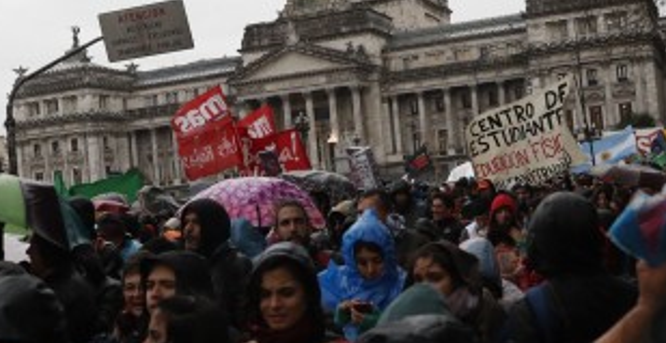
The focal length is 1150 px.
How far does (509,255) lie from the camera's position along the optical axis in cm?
805

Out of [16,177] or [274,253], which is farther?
[16,177]

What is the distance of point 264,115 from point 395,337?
1901 cm

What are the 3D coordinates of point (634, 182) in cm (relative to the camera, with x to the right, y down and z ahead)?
(359, 13, 1358)

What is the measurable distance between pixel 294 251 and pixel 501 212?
4.51 metres

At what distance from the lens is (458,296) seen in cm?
494

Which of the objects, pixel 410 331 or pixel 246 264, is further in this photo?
pixel 246 264

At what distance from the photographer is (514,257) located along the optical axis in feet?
26.7

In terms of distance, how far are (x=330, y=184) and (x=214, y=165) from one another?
443 cm

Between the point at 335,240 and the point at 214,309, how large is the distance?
8.28 metres

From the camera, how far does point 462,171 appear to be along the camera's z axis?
2967 cm

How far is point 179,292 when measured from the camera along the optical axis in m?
4.90

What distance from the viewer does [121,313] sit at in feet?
19.8

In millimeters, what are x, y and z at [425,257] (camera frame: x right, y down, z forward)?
(402, 374, 4961)

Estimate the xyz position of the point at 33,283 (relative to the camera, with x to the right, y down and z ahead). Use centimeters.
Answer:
(-86, 32, 332)

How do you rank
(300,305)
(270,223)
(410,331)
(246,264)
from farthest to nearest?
(270,223)
(246,264)
(300,305)
(410,331)

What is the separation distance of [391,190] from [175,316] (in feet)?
35.0

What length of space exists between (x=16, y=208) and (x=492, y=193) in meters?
9.35

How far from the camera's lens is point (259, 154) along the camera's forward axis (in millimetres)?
20431

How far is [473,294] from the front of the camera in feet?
16.5

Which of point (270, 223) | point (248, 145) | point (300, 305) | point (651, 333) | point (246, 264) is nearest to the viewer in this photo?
point (651, 333)

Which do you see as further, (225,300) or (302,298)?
(225,300)

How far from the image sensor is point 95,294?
22.5 ft
